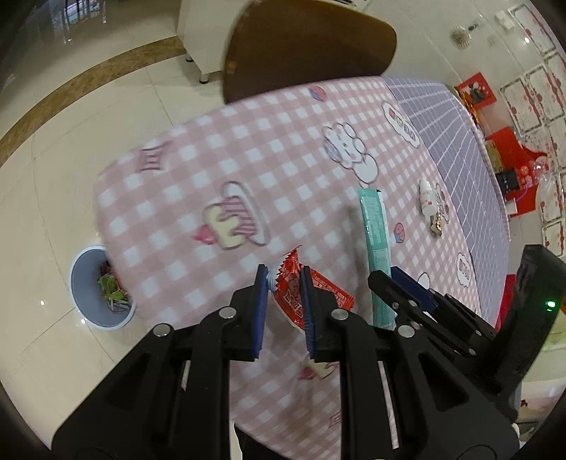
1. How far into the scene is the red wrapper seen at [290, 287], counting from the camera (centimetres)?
Around 12cm
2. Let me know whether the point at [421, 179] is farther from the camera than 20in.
No
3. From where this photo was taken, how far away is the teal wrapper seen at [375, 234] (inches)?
Around 7in
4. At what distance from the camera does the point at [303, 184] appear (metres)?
Around 0.19m
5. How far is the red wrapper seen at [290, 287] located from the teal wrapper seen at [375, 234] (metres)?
Around 0.09m
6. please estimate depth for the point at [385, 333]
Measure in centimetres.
Around 7cm
